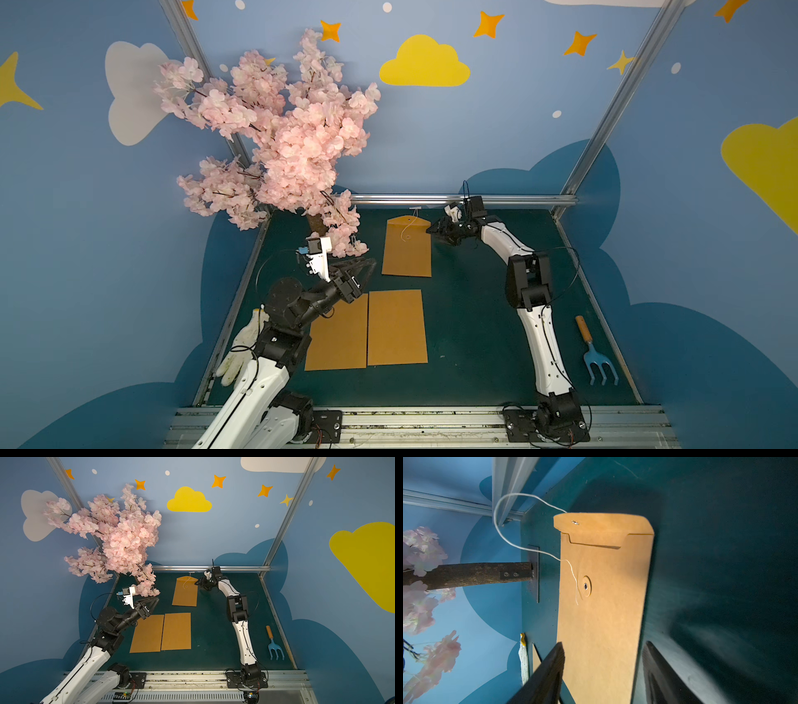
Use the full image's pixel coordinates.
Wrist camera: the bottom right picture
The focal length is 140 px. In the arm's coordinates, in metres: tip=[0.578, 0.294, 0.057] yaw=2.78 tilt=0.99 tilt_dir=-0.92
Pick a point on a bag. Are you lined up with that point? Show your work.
Bag: at (604, 596)
Where the gripper would land if lowered vertically: (637, 636)
Gap right in the picture ≈ -0.043 m
Gap up in the picture ≈ 0.026 m
Picture right, in the arm's axes = (cos(yaw), sin(yaw)) = (cos(2.78), sin(2.78)) = (-0.935, 0.354)
Picture up, in the arm's axes = (-sin(yaw), cos(yaw)) = (-0.354, -0.935)
Move = gap right × picture right + gap up × picture up = -0.043 × (-0.935, 0.354) + 0.026 × (-0.354, -0.935) = (0.031, -0.040) m
Target = tip + move = (0.578, 0.294) + (0.031, -0.040) = (0.609, 0.254) m
Distance to move = √(0.031² + (-0.040)²) = 0.051 m
Lined up (within 0.02 m)? 0.051 ≥ 0.02, so no
